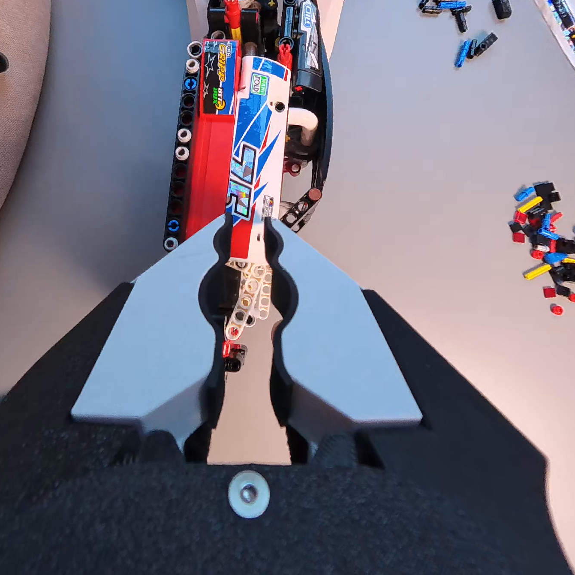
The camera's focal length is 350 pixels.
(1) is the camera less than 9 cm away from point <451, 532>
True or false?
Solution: True.
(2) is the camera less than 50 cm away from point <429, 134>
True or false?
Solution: True.
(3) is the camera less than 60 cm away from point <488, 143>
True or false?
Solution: True.
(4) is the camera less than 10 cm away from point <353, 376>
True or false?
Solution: True.
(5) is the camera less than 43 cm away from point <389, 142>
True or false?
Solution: True.
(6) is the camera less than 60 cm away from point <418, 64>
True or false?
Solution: True.
